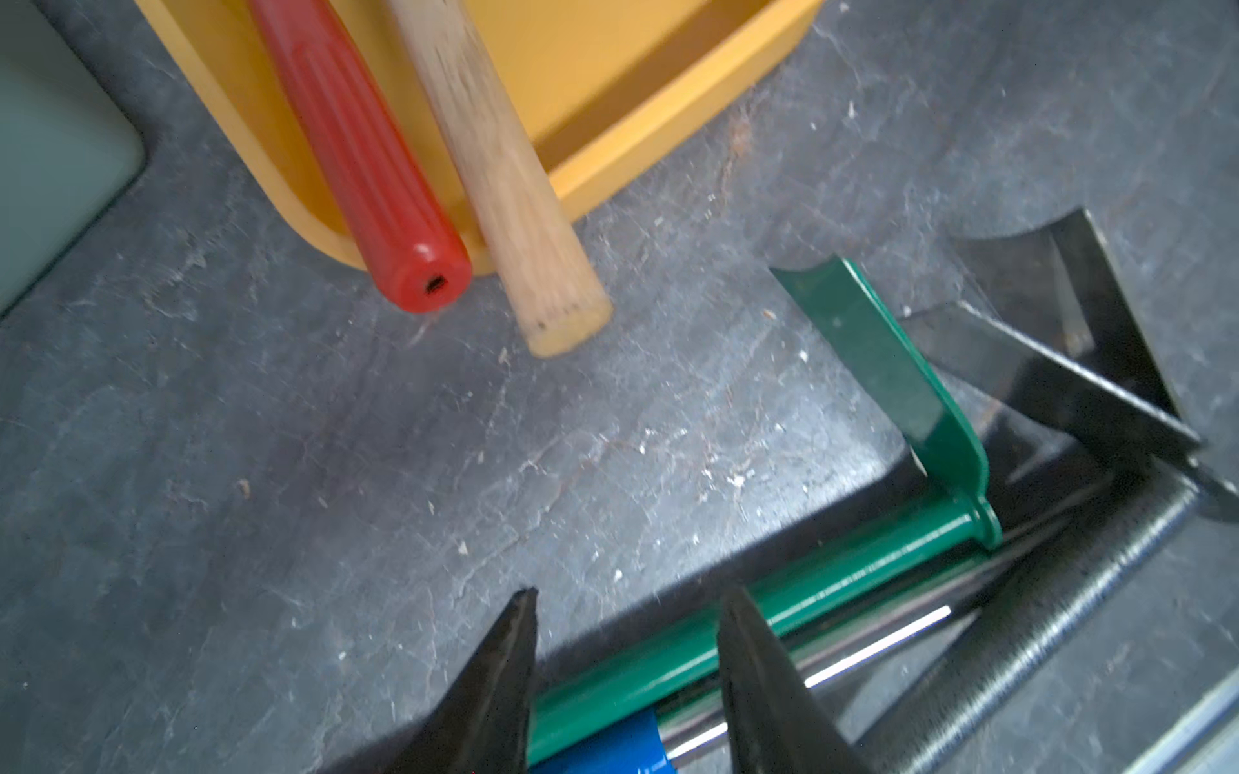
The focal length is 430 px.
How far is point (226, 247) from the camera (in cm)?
21.4
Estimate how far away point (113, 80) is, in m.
0.216
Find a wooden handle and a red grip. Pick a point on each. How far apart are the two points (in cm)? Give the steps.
Wooden handle: at (561, 304), depth ≈ 10.9 cm
Red grip: at (410, 246), depth ≈ 11.5 cm
Gap in the image plane ≈ 4.4 cm
Depth gap = 11.5 − 10.9 = 0.6 cm
Straight-line distance = √(gap in the image plane² + depth gap²) = √(4.4² + 0.6²) = 4.4 cm
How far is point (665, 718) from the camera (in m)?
0.189
